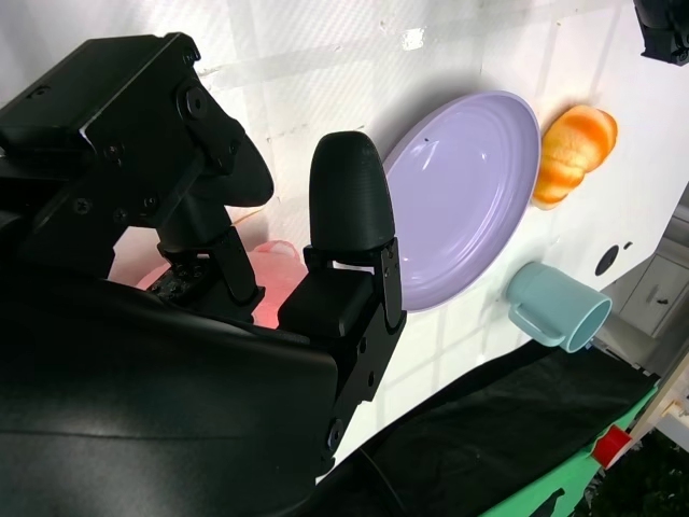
> Is it pixel x=462, y=37 or pixel x=558, y=155 that's farther from the camera?
Pixel x=558, y=155.
> Could you check which is nearer to the camera, pixel x=194, y=459 or pixel x=616, y=487?
Pixel x=194, y=459.
> Quick one: depth of pixel x=337, y=151?
Around 4.8 in.
> What's the distance to pixel x=463, y=42 from the camera position?
Around 11.3 in.
